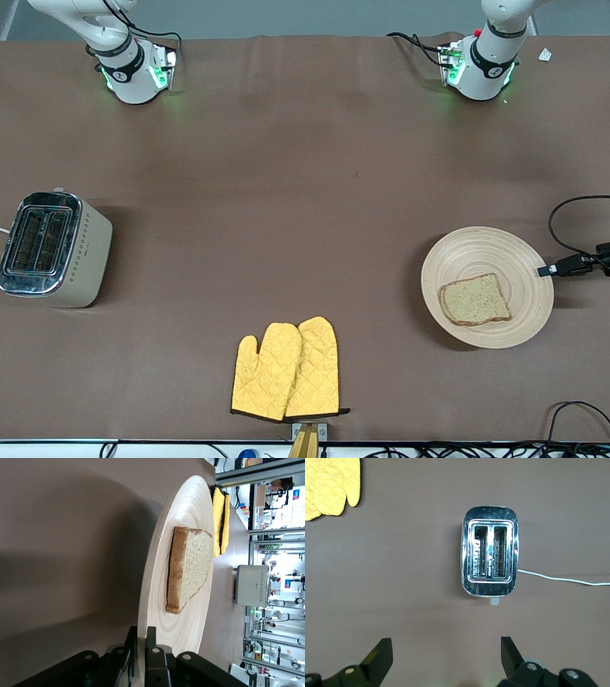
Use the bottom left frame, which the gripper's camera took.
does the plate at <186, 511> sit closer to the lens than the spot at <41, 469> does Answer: No
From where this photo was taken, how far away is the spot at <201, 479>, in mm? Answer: 230 mm
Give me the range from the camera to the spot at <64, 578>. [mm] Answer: 189 mm
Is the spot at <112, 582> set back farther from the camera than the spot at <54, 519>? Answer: Yes
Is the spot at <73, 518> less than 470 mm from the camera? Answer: Yes
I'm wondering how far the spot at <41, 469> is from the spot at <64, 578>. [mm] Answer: 102 mm
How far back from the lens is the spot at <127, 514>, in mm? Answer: 268 mm
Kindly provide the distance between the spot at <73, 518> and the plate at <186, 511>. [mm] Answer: 134 mm
